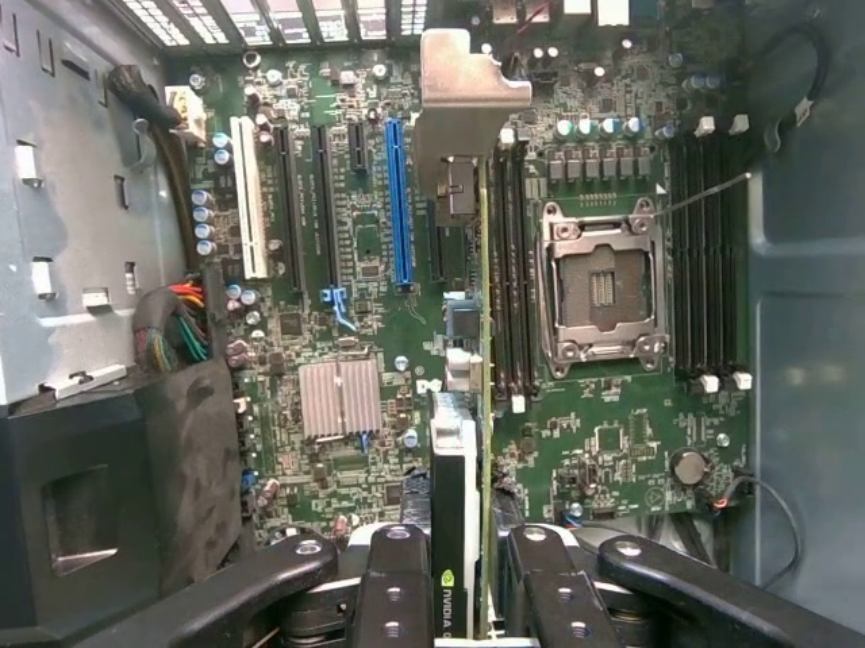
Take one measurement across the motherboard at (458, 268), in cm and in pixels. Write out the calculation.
True span ≈ 30.3 cm
Endpoints: (226, 282), (742, 252)
Span in the image = √((742 - 226)² + (282 - 252)²) = 517 px
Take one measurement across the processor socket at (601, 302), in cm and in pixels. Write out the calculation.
True span ≈ 8.3 cm
Endpoints: (597, 217), (605, 359)
Span in the image = √((605 - 597)² + (359 - 217)²) = 142 px
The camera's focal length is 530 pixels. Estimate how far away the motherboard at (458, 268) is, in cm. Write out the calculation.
Depth = focal length × true span / span in the image = 530 × 30.3 / 517 = 31.1 cm
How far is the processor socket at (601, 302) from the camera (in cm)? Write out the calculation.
Depth = focal length × true span / span in the image = 530 × 8.3 / 142 = 31.0 cm
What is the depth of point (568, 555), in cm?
9.9
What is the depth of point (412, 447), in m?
0.315
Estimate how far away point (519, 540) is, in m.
0.105
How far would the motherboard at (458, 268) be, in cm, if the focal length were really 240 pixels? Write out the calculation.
Depth = focal length × true span / span in the image = 240 × 30.3 / 517 = 14.1 cm
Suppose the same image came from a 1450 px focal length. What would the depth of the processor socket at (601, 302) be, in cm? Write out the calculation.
Depth = focal length × true span / span in the image = 1450 × 8.3 / 142 = 84.8 cm
